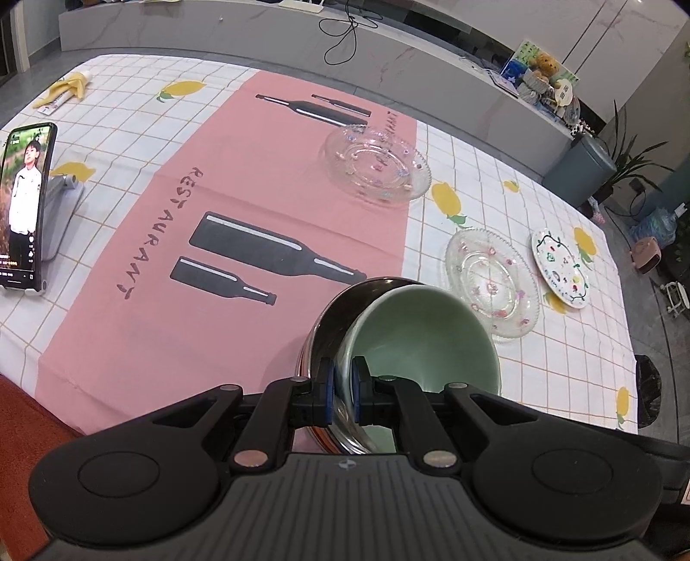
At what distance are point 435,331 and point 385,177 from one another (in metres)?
0.269

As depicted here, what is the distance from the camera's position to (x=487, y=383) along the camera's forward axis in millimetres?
166

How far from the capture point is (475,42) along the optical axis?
118.0 centimetres

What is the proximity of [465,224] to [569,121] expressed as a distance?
5.132ft

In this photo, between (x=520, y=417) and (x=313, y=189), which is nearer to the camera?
(x=520, y=417)

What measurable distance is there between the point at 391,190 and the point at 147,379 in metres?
0.336

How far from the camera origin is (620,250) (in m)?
1.486

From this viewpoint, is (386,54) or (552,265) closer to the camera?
(552,265)

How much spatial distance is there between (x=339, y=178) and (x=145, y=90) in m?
0.357

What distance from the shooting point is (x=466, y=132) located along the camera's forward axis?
1.377 metres

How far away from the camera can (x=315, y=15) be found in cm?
98.7

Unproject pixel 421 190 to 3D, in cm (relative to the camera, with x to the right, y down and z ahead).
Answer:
(9.9, -13.0, 40.4)

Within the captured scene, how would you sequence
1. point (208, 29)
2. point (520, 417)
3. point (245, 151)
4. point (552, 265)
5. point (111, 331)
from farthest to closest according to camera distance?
point (208, 29) → point (552, 265) → point (245, 151) → point (111, 331) → point (520, 417)

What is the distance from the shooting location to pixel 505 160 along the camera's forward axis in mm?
1379

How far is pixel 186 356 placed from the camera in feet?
0.754

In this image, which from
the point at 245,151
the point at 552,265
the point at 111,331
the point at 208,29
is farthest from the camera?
the point at 208,29

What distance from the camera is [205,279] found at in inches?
10.41

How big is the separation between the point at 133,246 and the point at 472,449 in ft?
1.012

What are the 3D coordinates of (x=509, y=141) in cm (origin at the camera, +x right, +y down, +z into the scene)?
(82.7, -74.1, 134.7)

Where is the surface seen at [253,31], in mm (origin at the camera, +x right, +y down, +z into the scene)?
(-419, -1164, 1065)

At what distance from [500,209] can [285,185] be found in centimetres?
32.6

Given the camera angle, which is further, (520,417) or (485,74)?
(485,74)

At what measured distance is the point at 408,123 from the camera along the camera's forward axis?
0.486 m
